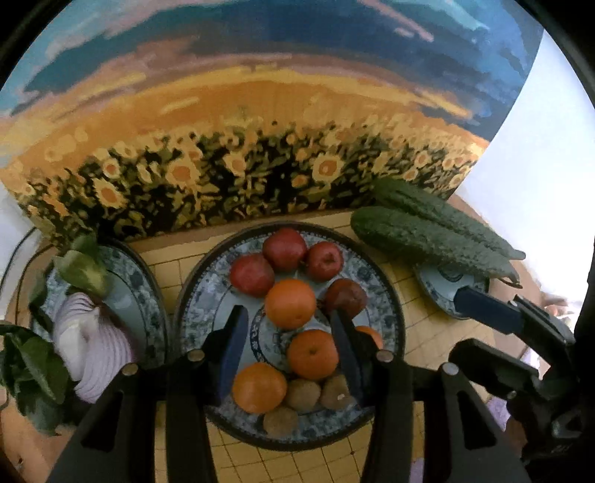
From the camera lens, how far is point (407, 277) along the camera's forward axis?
20.4cm

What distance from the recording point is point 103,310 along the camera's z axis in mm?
110

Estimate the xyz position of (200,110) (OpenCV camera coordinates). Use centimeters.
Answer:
(-4.9, -8.1, 10.4)

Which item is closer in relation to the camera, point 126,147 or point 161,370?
point 161,370

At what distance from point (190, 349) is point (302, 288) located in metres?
0.090

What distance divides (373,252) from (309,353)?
0.120 metres

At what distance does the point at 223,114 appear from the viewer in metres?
0.111

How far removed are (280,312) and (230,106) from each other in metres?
0.131

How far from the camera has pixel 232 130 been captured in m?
0.123

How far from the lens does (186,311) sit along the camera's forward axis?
14.7 cm

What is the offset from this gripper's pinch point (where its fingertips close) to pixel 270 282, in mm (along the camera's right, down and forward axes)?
(-11, -15, 22)

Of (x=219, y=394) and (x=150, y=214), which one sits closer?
(x=219, y=394)

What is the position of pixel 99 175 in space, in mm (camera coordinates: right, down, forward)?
(-130, -54, 110)

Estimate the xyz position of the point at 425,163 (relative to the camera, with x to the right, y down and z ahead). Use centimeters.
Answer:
(14.2, -9.2, 18.9)

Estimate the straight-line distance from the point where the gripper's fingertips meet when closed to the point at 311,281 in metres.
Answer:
0.053

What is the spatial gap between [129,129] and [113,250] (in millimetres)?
109

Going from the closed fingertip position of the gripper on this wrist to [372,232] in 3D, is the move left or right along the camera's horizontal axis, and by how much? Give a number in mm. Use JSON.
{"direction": "right", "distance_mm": 64}

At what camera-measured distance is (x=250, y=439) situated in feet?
0.378

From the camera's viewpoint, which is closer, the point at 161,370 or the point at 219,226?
the point at 161,370

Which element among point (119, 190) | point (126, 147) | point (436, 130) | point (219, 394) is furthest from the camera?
point (436, 130)

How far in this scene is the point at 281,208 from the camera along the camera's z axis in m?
0.203

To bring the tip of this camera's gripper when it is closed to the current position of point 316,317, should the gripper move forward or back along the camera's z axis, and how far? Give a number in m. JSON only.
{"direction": "forward", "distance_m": 0.041}

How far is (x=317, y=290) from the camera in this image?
179 millimetres

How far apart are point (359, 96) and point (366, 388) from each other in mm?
159

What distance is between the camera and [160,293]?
0.146m

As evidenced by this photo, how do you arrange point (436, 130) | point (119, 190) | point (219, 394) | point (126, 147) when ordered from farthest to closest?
point (436, 130) > point (119, 190) > point (126, 147) > point (219, 394)

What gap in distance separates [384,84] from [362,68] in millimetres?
22
